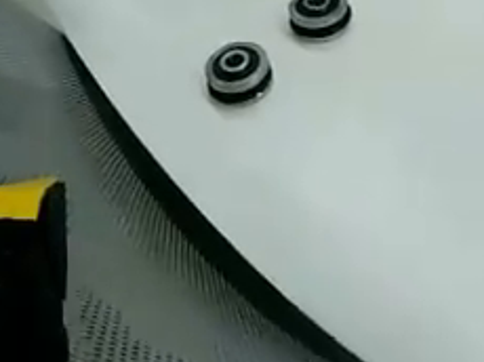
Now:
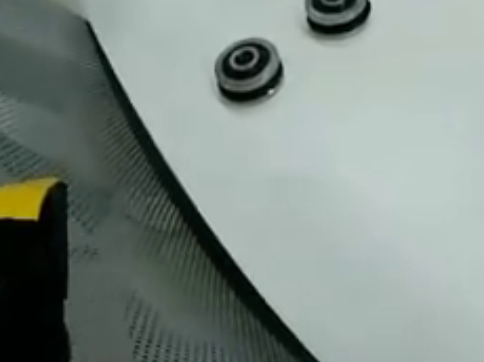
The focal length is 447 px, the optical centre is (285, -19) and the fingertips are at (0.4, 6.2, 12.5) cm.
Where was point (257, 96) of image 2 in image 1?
[247, 98]
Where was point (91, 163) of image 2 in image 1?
[80, 165]
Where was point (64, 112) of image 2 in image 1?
[48, 114]
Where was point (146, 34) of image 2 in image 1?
[127, 39]
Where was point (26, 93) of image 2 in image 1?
[11, 94]
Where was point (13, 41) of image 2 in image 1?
out of view
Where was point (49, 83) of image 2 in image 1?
[31, 85]
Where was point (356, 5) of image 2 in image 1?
[338, 10]
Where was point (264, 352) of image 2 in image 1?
[275, 348]
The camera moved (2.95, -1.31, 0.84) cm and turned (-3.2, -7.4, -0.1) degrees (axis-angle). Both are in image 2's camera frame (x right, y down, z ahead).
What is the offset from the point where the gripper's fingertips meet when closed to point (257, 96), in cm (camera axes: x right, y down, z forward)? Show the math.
Match in image 1: (247, 98)
Lens distortion: small
With the camera's turn undone = (247, 98) rotated by (3.2, 7.4, 0.1) degrees = (305, 71)
Disparity in x = 305 - 257 = 48 px
Pixels from centre = 305 - 285 = 20 px
Depth = (focal length × move right - pixels from centre × move ahead) / disparity = (447 × 2.95 - 20 × 0.84) / 48 = (1318.65 - 16.8) / 48 = 1301.85 / 48 = 27.1 cm
Right of the camera ≈ -1.8 cm
Down from the camera ≈ 7.2 cm
Offset = (right, down, depth) - fingertips = (-1.8, 7.2, 27.1) - (0.4, 6.2, 12.5) = (-2.2, 1.0, 14.6) cm
Between the fingers? no
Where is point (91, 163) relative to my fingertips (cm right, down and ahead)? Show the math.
Match in image 1: (80, 165)
Lens distortion: noticeable, but triangulation still works here
With the camera's turn undone = (80, 165) rotated by (3.2, 7.4, 0.1) degrees = (149, 128)
Disparity in x = 149 - 91 = 58 px
Pixels from centre = 149 - 285 = -136 px
Depth = (focal length × move right - pixels from centre × move ahead) / disparity = (447 × 2.95 - (-136) × 0.84) / 58 = (1318.65 - (-114.24)) / 58 = 1432.89 / 58 = 24.7 cm
Right of the camera ≈ -12.3 cm
Down from the camera ≈ 11.5 cm
Offset = (right, down, depth) - fingertips = (-12.3, 11.5, 24.7) - (0.4, 6.2, 12.5) = (-12.7, 5.3, 12.2) cm
Between the fingers? no
